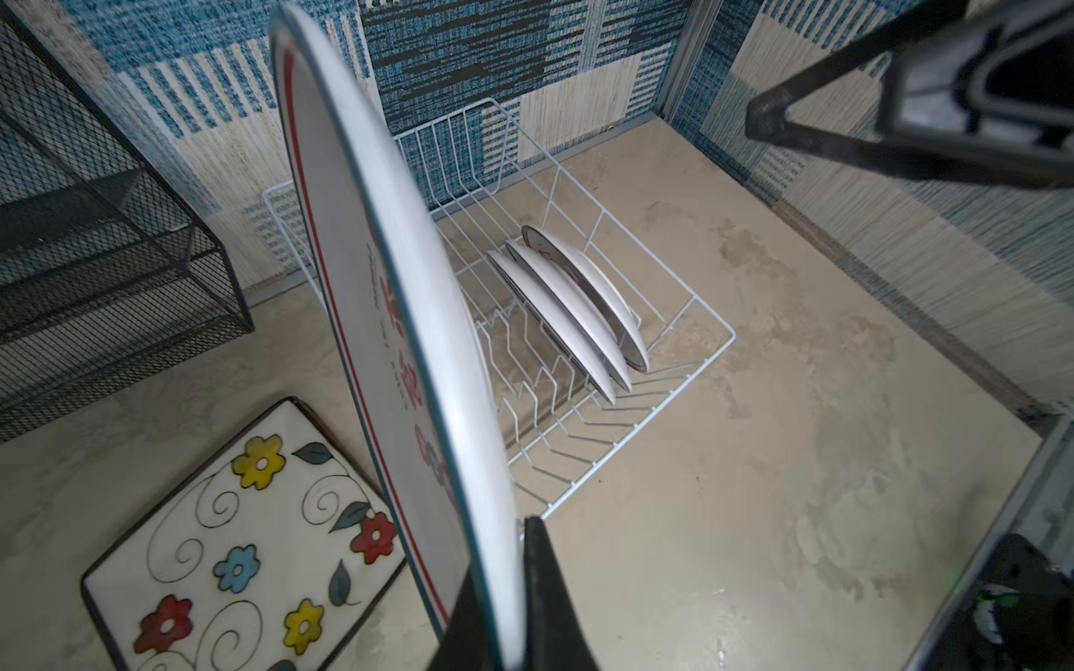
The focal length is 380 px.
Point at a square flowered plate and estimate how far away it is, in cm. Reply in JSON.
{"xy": [251, 571], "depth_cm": 33.5}
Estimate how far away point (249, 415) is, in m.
0.43
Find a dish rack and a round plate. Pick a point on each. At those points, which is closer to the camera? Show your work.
Dish rack: pixel (494, 183), depth ≈ 63.2 cm
Round plate: pixel (564, 255), depth ≈ 33.2 cm
Depths: 33.2 < 63.2
Closer to the camera: round plate
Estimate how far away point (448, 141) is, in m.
0.54
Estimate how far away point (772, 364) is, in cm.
51.1
